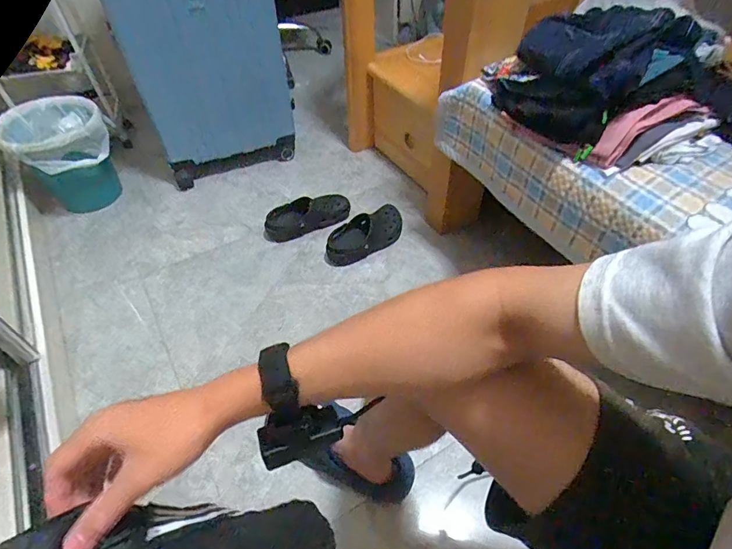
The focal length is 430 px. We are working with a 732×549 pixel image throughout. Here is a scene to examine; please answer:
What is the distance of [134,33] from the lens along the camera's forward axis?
4.010 feet

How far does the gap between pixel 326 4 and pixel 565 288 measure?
95.73 inches

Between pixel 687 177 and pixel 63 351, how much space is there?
1277 mm

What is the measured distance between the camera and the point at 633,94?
2.440 feet

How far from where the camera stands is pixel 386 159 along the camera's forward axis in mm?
1417

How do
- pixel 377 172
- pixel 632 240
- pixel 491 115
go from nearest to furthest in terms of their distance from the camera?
pixel 632 240 → pixel 491 115 → pixel 377 172

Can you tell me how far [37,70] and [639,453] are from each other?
1926 mm

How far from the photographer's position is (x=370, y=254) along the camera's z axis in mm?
1152

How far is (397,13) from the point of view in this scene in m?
1.935

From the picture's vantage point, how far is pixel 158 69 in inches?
50.69

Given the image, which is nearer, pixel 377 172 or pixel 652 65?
pixel 652 65

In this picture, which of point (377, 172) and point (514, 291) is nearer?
point (514, 291)

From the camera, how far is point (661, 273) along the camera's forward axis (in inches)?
9.40

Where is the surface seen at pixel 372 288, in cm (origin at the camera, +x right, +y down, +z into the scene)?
(1.8, 3.6, 108.3)

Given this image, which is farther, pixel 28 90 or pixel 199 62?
pixel 28 90

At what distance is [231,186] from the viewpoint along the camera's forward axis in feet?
4.534

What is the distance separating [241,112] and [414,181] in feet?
1.886

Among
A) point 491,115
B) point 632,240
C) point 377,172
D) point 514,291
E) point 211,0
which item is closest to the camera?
point 514,291

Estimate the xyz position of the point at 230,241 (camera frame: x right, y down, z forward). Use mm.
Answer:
(-380, -91, 1232)

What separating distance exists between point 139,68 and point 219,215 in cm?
46.5

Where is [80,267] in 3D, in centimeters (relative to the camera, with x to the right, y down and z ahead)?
(-77.7, -1.9, 120.6)

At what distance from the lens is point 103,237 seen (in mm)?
1283

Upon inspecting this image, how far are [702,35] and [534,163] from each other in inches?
13.52
